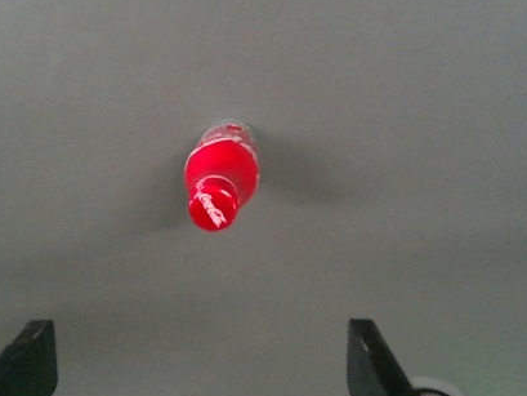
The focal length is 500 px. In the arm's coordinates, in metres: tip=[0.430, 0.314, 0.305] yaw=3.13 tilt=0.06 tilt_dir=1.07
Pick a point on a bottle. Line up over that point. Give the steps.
Bottle: pixel (223, 164)
Where the gripper would land: (218, 208)
Gap right in the image ≈ 0.003 m
Gap up in the image ≈ 0.019 m
Image right, in the arm's axes = (cos(yaw), sin(yaw)) = (cos(3.13), sin(3.13)) = (-1.000, 0.012)
Image up, in the arm's axes = (-sin(yaw), cos(yaw)) = (-0.012, -1.000)
Move = gap right × image right + gap up × image up = 0.003 × (-1.000, 0.012) + 0.019 × (-0.012, -1.000) = (-0.003, -0.019) m
Goal = tip + move = (0.430, 0.314) + (-0.003, -0.019) = (0.427, 0.295) m
Length of the move = √((-0.003)² + (-0.019)²) = 0.019 m
Lined up to begin with (within 0.02 m)? 0.019 < 0.02, so yes
